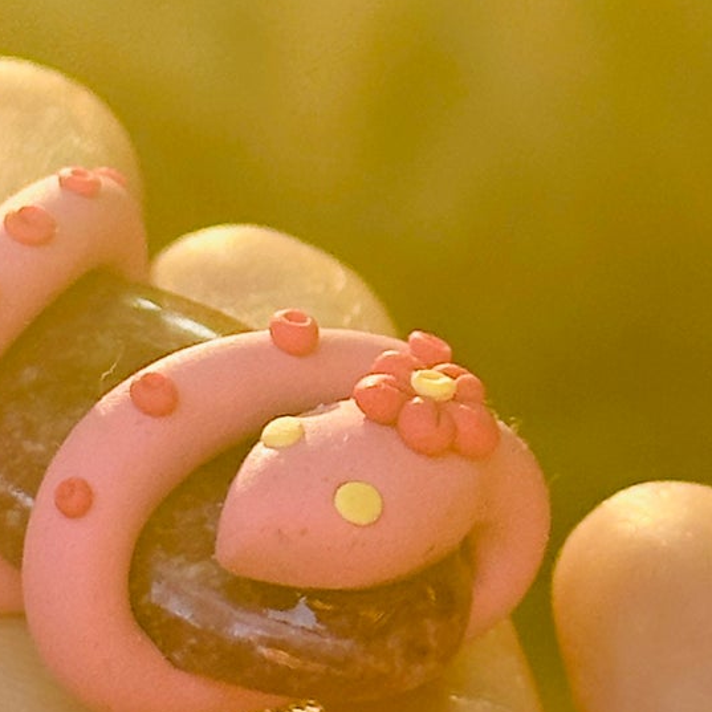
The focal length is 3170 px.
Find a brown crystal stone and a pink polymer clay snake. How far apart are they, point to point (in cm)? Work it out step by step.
Brown crystal stone: pixel (188, 517), depth ≈ 13.4 cm
Pink polymer clay snake: pixel (277, 394), depth ≈ 13.6 cm
Offset across the image ≈ 0.6 cm
Depth offset = 13.6 - 13.4 = 0.2 cm
Total distance = sqrt(offset across the image^2 + depth offset^2) = sqrt(0.6^2 + 0.2^2) = 0.6 cm
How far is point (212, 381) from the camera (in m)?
0.14
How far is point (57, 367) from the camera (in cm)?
14.0
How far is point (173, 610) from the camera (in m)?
0.13
